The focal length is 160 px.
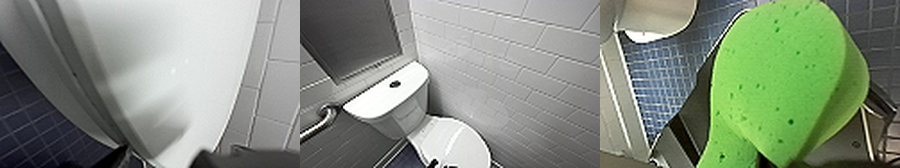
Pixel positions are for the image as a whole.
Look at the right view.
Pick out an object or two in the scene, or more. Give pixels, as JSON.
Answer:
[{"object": "green sponge", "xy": [779, 84]}]

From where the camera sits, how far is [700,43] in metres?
0.67

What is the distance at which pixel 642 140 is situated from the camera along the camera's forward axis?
1.06 meters

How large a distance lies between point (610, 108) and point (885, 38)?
1313 millimetres

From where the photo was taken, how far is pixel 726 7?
22.47 inches

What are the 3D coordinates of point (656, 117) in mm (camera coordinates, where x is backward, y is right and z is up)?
(-965, -556, -197)

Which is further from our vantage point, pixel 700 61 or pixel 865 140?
pixel 700 61

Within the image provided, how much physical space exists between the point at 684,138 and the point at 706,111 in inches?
5.31

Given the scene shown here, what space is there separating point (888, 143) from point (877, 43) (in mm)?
302

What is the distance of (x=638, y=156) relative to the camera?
1.04 m

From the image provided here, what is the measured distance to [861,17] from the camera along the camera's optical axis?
42.1 cm

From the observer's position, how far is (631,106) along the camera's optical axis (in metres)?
1.01

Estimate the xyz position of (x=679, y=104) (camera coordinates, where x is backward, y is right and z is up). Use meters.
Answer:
(-0.836, -0.356, -0.103)

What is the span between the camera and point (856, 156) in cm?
22.9

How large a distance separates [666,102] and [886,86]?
0.95 m

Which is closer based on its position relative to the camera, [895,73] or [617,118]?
[895,73]

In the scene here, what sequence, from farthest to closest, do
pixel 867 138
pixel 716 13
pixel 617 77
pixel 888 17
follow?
pixel 617 77, pixel 716 13, pixel 888 17, pixel 867 138

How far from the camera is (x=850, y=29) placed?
0.44 metres
